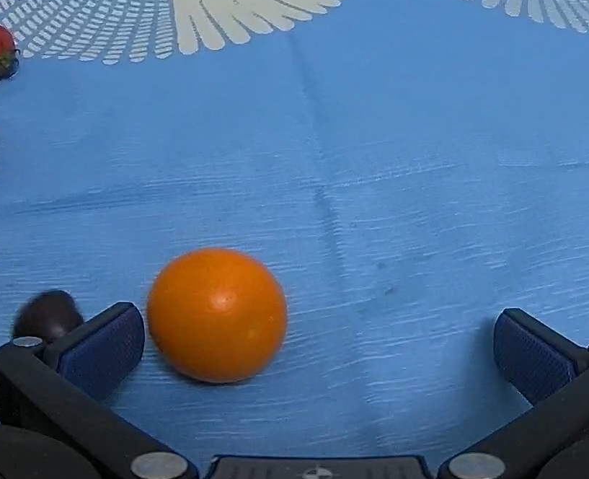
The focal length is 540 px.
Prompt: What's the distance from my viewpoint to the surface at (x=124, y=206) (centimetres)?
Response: 19.1

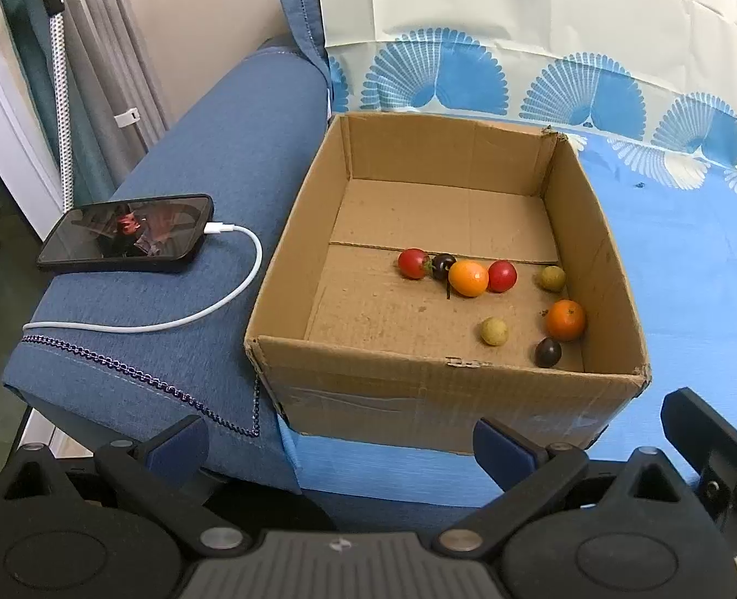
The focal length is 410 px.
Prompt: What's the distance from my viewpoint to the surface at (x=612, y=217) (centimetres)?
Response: 51.9

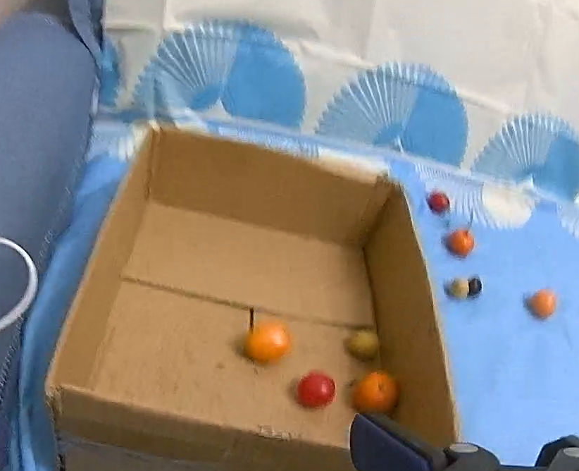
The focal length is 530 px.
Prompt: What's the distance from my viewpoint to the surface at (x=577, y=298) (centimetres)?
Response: 73.4

